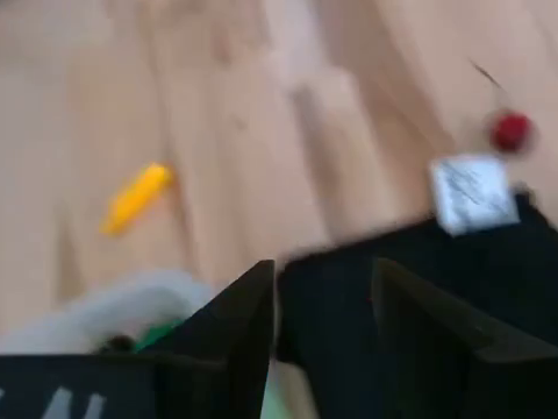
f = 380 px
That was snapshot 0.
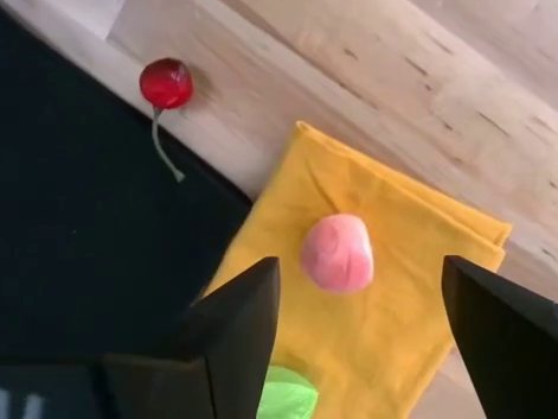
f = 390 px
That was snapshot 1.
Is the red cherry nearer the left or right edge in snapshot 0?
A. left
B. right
B
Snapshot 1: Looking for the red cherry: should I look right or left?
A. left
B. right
A
